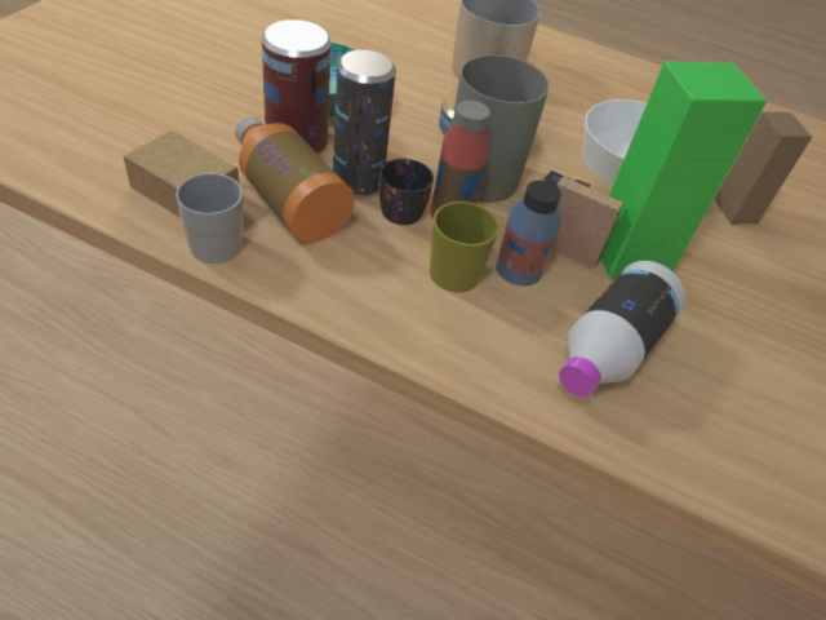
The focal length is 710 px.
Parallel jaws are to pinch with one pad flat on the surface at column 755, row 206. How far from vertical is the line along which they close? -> About 90 degrees
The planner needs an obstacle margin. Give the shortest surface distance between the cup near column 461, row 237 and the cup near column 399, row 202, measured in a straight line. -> About 4.3 cm
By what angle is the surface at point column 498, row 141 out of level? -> About 89 degrees
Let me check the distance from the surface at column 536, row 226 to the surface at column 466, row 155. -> About 9.4 cm
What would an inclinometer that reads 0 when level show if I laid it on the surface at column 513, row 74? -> About 90 degrees
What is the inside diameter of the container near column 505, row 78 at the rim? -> About 8.3 cm
